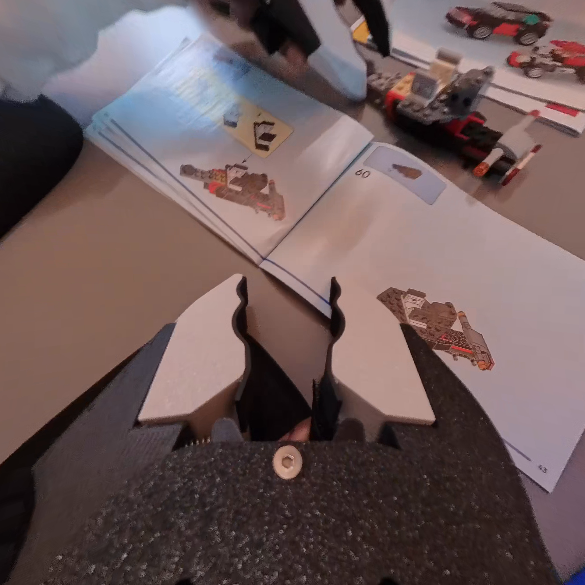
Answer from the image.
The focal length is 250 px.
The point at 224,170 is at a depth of 185 mm.
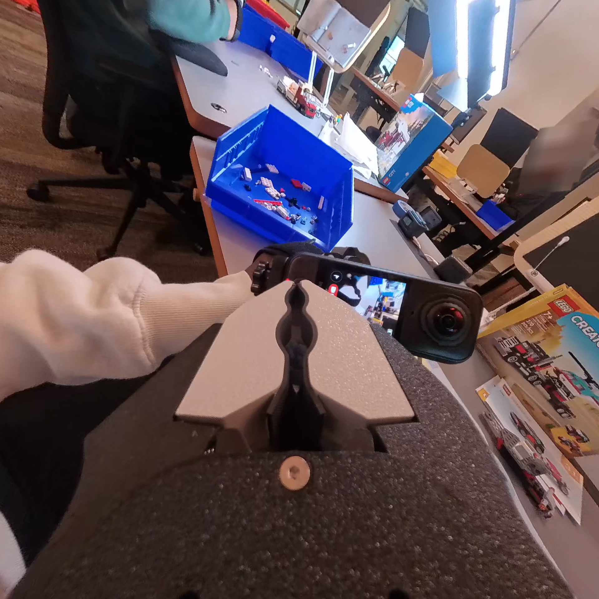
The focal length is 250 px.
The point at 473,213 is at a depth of 1702 mm.
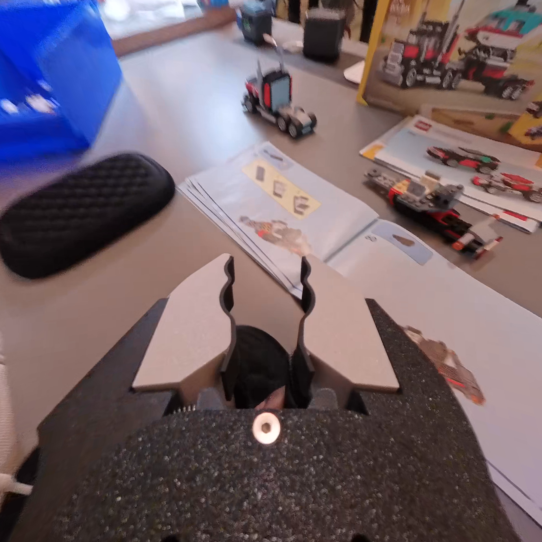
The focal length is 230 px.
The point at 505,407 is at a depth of 147 mm.
